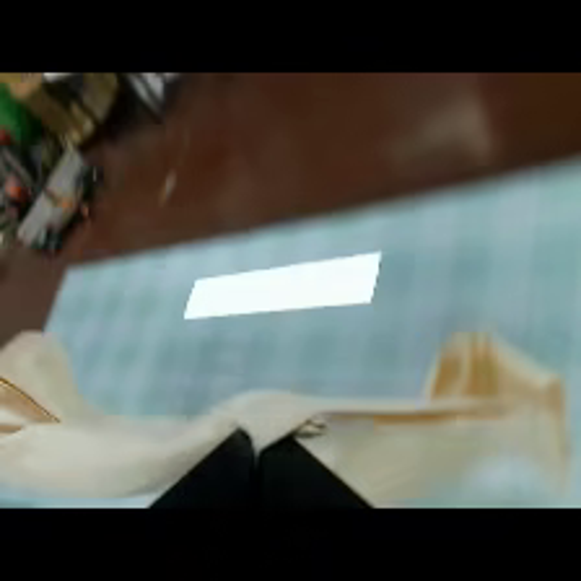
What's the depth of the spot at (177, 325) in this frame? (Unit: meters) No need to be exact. 0.78 meters
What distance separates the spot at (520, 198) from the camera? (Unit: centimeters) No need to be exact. 57 centimeters
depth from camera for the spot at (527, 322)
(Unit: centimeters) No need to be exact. 52 centimeters
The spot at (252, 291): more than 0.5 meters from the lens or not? Yep
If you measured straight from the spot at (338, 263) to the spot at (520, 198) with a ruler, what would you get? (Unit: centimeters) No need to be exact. 20 centimeters
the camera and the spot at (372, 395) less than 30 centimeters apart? Nope
